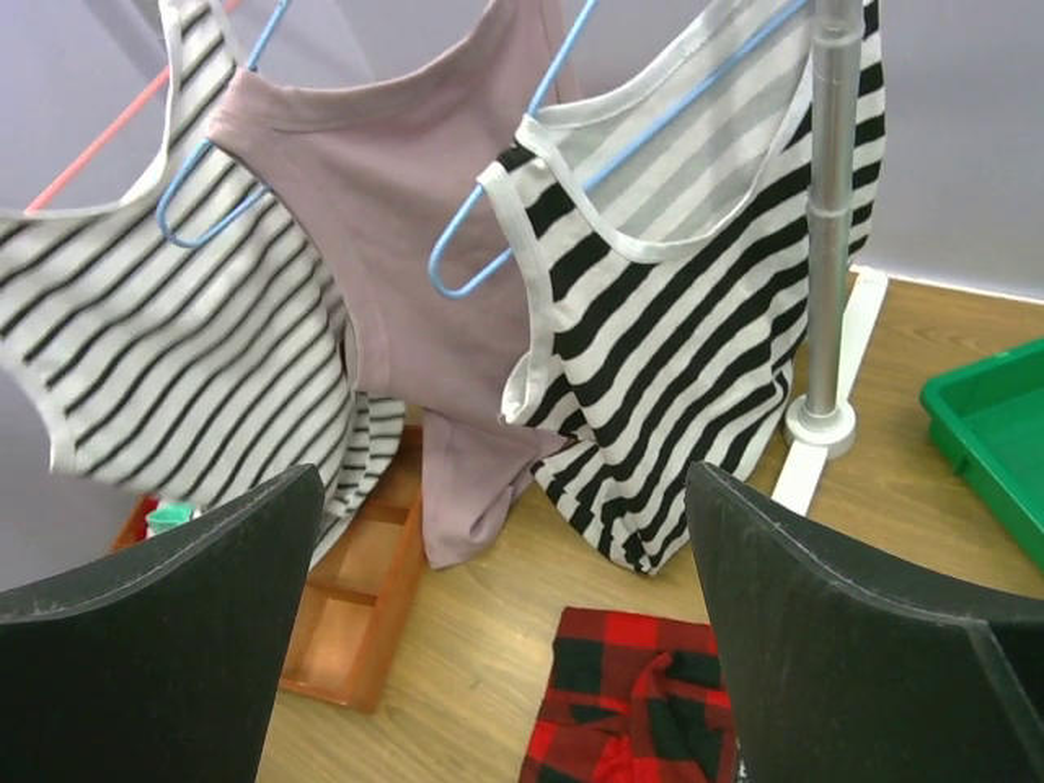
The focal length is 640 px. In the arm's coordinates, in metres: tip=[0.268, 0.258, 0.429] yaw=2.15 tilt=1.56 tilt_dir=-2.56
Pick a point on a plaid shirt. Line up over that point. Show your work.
Plaid shirt: pixel (637, 710)
Spot straight below the gripper: (672, 764)
Offset right in the picture: about -0.020 m
Offset up in the picture: about 0.037 m
Picture right, in the arm's axes = (cos(yaw), sin(yaw)) = (cos(2.15), sin(2.15)) = (-0.547, 0.837)
Picture up, in the arm's axes = (-sin(yaw), cos(yaw)) = (-0.837, -0.547)
Move = offset right * picture right + offset up * picture up = -0.020 * (-0.547, 0.837) + 0.037 * (-0.837, -0.547) = (-0.020, -0.037) m
Target = tip + move = (0.268, 0.258) + (-0.020, -0.037) = (0.248, 0.221) m
Distance to move = sqrt((-0.020)^2 + (-0.037)^2) = 0.042 m
Lined up already (within 0.02 m)? 0.042 >= 0.02, so no
